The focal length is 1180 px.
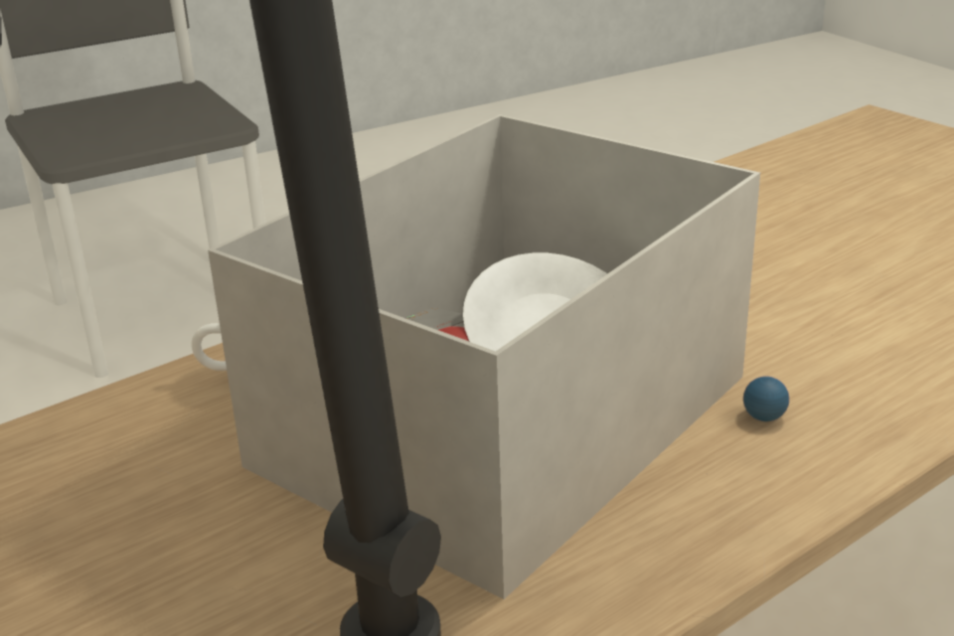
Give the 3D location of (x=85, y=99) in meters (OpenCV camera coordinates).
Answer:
(-0.860, -0.480, 2.606)

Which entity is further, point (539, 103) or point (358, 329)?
point (539, 103)

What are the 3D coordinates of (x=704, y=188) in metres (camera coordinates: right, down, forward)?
(0.216, -0.123, 1.125)

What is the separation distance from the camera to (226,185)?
3364 mm

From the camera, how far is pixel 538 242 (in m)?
1.285

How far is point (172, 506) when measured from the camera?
1037 millimetres

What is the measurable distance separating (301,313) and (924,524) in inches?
54.73

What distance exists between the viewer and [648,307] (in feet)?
3.211

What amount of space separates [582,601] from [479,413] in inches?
7.17

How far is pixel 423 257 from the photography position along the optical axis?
1209mm

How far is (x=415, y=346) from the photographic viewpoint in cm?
86.3

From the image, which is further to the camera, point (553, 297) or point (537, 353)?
point (553, 297)

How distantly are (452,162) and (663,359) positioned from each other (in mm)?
320

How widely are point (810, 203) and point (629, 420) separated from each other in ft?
2.224

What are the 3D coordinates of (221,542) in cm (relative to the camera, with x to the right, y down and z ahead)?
(-21.4, 18.8, 99.2)

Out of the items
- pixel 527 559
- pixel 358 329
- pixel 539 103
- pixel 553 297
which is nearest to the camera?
pixel 358 329

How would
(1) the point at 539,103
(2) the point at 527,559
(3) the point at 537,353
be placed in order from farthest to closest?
(1) the point at 539,103, (2) the point at 527,559, (3) the point at 537,353

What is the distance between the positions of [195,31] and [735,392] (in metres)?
2.560

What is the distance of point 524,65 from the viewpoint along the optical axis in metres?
3.925

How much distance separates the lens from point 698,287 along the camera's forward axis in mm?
1046

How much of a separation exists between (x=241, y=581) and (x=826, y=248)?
841 mm

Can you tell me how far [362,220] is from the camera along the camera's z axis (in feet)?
2.227

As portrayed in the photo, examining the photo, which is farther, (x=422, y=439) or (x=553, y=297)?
(x=553, y=297)
